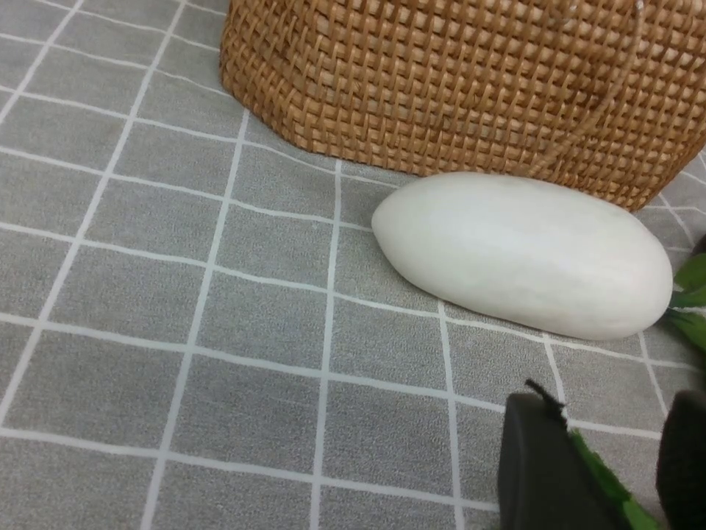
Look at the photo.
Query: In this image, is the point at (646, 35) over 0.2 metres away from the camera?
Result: yes
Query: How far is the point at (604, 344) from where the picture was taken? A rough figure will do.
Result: 29 centimetres
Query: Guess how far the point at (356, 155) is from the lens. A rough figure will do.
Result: 33 centimetres
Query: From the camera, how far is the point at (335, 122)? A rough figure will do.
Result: 31 centimetres
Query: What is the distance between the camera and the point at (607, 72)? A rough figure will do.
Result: 30 centimetres
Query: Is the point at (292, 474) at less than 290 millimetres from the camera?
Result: yes
